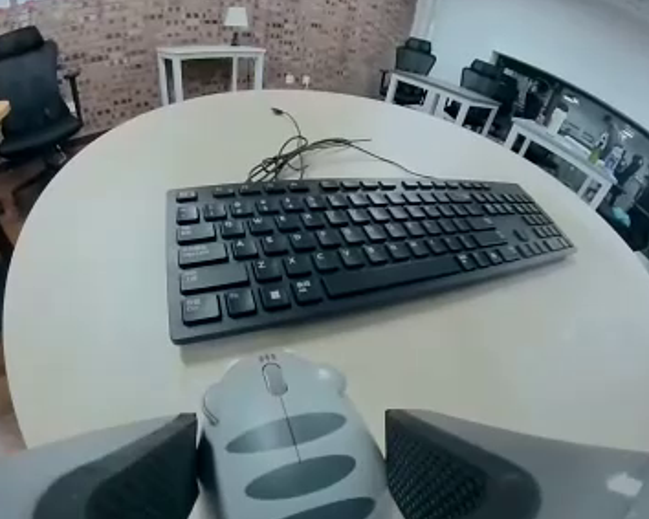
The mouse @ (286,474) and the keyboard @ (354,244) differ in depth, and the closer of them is the mouse.
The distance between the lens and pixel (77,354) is 0.109 meters.
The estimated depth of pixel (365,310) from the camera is 0.170 meters.
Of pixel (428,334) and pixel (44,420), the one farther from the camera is pixel (428,334).
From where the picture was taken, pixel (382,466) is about 0.078 meters away.
